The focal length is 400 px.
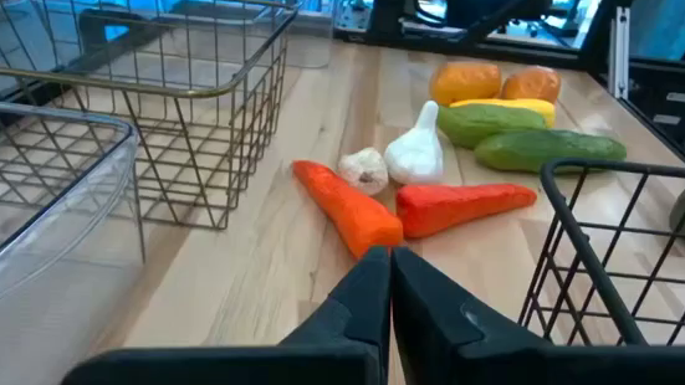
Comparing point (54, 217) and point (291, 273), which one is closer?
point (54, 217)

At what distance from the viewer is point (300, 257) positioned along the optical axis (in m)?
0.293

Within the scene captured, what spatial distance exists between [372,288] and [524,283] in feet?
0.822

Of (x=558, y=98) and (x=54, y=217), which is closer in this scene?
(x=54, y=217)

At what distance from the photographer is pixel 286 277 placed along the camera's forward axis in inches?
10.90

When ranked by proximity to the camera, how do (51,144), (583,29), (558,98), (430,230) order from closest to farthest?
(430,230) < (51,144) < (558,98) < (583,29)

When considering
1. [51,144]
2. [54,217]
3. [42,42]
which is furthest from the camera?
[42,42]

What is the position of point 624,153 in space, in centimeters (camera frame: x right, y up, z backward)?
(29.7, 4.1, -41.3)

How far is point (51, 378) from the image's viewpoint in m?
0.201

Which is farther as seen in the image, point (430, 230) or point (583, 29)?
point (583, 29)

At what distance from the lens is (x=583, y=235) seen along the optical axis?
15.0 cm

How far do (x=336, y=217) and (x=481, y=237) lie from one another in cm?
12.2

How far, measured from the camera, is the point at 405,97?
53.5 cm

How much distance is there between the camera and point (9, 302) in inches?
6.20

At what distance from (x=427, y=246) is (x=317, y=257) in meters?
0.086

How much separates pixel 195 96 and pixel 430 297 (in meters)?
0.184

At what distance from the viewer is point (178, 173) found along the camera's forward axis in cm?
35.9

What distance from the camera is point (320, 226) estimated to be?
12.65 inches

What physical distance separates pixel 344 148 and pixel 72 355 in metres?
0.284

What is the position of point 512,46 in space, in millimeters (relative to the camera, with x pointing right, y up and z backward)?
(310, 266, -724)

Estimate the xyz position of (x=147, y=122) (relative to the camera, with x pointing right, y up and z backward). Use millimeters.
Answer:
(-206, 74, -429)

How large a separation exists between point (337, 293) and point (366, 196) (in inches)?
9.04

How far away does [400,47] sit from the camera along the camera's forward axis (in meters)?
0.711
